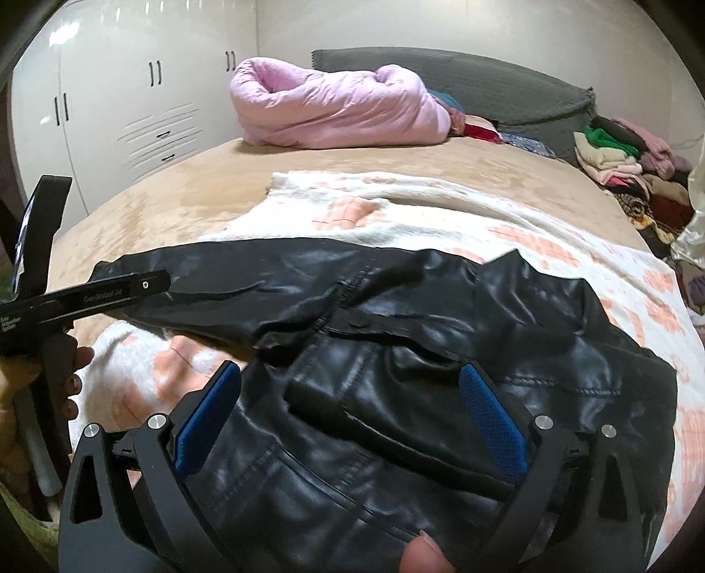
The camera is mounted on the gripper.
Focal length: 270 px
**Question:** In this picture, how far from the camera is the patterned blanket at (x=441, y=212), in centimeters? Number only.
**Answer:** 45.2

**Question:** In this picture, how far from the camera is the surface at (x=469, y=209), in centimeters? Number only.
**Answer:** 45.4

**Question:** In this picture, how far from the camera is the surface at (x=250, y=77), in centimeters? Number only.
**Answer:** 72.9

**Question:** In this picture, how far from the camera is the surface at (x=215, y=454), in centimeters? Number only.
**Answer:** 14.3

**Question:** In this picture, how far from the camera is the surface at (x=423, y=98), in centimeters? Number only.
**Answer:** 82.6

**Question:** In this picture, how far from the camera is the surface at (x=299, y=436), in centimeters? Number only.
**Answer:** 16.7

